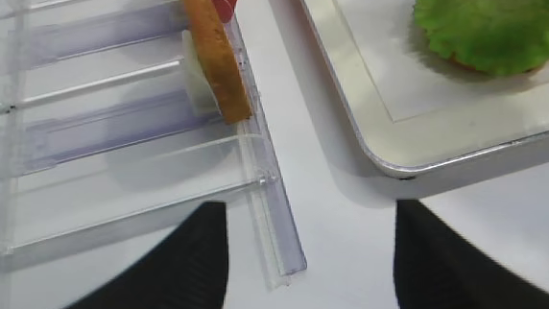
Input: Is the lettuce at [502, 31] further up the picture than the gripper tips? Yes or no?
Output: Yes
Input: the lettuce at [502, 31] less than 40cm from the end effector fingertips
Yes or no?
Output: Yes
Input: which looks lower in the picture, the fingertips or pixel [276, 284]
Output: Pixel [276, 284]
